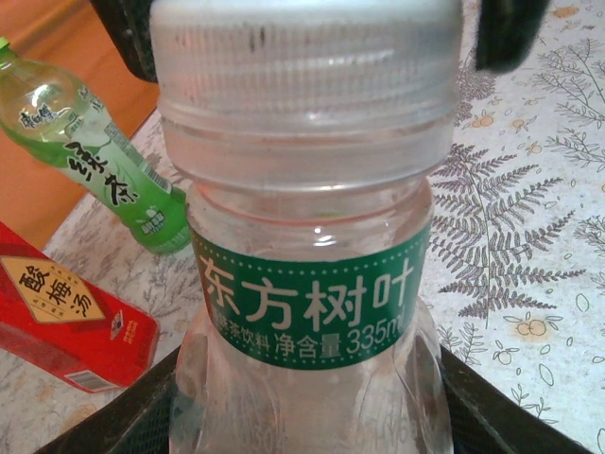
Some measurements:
Is a small rightward camera yaw a good way to centre the green bottle near 51,115?

No.

Is the labelled bottle near 307,111's center x pixel coordinate greater than the green bottle near 51,115's?

Yes.

Which wording, closer to or farther from, turns 'the green bottle near 51,115 is ___ the lens than the labelled bottle near 307,111' into an incorrect statement?

Closer to.

